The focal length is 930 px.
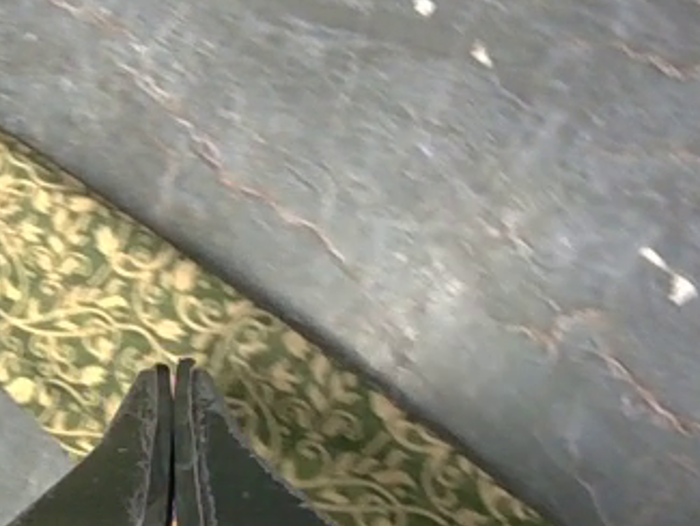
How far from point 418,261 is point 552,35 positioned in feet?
0.13

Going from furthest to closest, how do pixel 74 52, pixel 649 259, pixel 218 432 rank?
pixel 74 52 > pixel 649 259 > pixel 218 432

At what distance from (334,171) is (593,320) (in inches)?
1.91

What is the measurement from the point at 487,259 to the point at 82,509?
8.6 cm

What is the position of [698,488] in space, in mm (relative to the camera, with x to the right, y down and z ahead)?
(48, 32, 140)

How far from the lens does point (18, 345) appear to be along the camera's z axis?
0.573ft

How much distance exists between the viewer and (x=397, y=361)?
6.17 inches

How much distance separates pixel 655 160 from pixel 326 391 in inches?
2.37

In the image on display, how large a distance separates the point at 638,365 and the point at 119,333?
0.284ft

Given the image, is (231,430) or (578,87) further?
(578,87)

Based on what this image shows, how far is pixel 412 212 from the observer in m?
0.16

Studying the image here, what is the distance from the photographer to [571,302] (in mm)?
148

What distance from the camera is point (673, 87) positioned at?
0.15 metres

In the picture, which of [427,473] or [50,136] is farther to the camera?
[50,136]

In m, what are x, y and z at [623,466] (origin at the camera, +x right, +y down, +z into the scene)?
(0.039, 0.030, 0.144)

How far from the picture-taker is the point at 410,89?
0.526 feet

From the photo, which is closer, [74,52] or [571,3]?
[571,3]

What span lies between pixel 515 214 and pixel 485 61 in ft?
0.08

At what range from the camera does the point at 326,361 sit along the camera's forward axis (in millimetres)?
154

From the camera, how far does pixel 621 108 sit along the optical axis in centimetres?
14.9

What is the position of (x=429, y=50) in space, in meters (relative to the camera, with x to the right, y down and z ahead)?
(0.012, -0.035, 0.160)

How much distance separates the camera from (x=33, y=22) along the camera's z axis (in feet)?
0.63

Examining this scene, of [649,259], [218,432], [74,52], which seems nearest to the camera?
[218,432]
